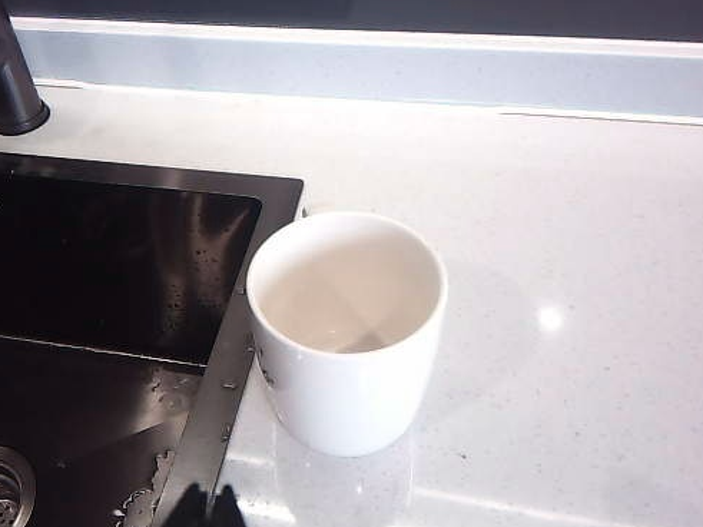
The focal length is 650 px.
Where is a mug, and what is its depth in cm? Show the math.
Position in the image: (347, 289)
Edge pixels: (315, 448), (361, 213)
Size in pixels = √((361 - 315)² + (448 - 213)²) = 239 px
Real size ≈ 11.5 cm
Depth = focal length · real size / size in pixels = 650 · 11.5 / 239 = 31.3 cm
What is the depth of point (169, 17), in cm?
52.6
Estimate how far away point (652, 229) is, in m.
0.413
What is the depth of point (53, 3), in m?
0.538
